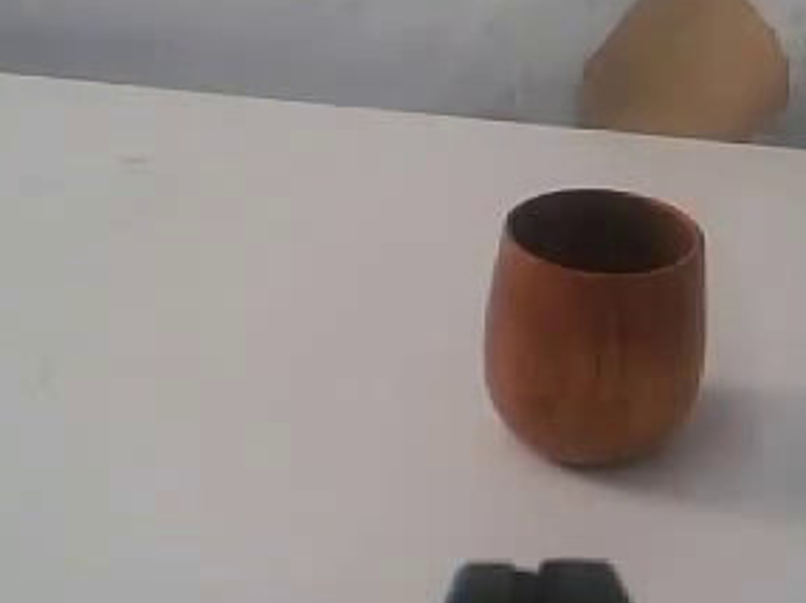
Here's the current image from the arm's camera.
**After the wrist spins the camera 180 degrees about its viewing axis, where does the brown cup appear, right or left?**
left

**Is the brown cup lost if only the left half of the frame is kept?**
yes

